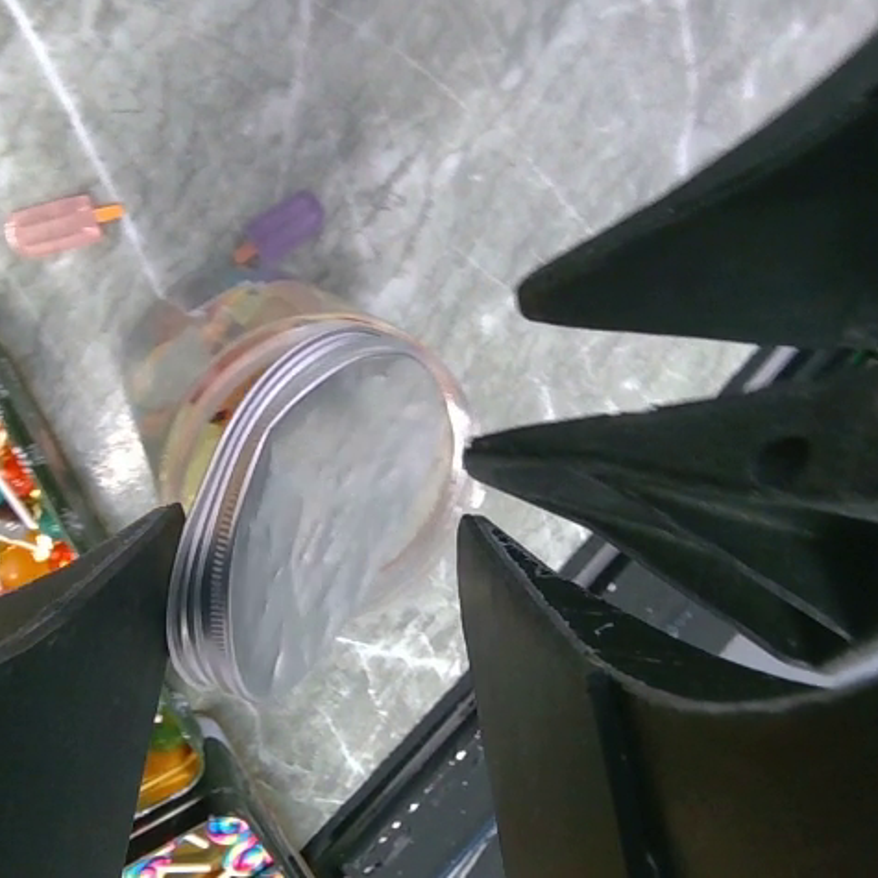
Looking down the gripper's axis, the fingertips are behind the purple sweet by 138mm.
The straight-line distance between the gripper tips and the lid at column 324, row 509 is 4mm.
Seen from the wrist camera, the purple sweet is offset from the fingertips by 16mm left.
